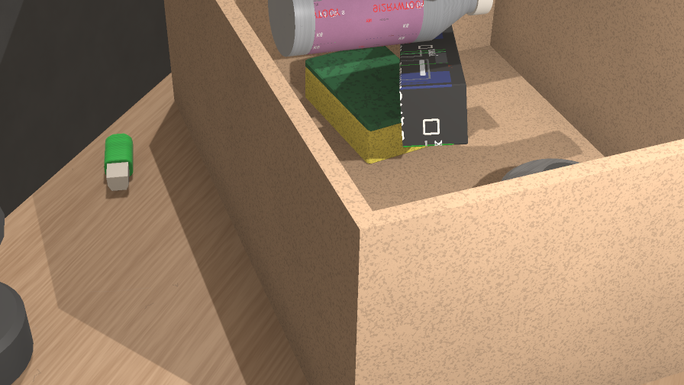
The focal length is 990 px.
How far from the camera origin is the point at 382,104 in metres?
0.748

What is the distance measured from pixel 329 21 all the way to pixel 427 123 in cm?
11.4

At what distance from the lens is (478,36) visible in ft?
2.912

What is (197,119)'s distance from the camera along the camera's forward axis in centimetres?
73.9

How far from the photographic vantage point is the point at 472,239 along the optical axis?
45.3 centimetres

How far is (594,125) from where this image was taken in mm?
765

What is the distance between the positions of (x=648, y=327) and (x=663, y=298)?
2.1 cm

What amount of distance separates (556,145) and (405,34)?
14.9 cm

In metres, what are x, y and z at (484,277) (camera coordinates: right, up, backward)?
(0.068, -0.041, -0.472)

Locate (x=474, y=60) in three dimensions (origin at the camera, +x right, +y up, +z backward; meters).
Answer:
(0.117, 0.117, -0.876)

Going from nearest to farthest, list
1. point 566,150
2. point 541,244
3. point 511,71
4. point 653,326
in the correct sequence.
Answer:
1. point 541,244
2. point 653,326
3. point 566,150
4. point 511,71

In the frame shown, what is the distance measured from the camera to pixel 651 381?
583 mm

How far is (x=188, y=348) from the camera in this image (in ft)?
1.964

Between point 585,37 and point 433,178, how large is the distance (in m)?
0.159

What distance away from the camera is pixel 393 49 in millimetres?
861

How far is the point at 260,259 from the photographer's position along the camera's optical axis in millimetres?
630

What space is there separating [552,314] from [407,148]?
0.271m

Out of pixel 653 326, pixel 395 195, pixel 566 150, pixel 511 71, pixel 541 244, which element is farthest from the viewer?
pixel 511 71

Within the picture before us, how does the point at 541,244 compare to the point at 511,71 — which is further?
the point at 511,71

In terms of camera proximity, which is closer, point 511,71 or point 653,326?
point 653,326

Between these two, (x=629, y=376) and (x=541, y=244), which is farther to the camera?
(x=629, y=376)

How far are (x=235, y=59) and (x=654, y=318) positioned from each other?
27.9 cm

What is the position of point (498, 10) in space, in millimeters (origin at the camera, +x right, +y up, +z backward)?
(138, 160, -869)
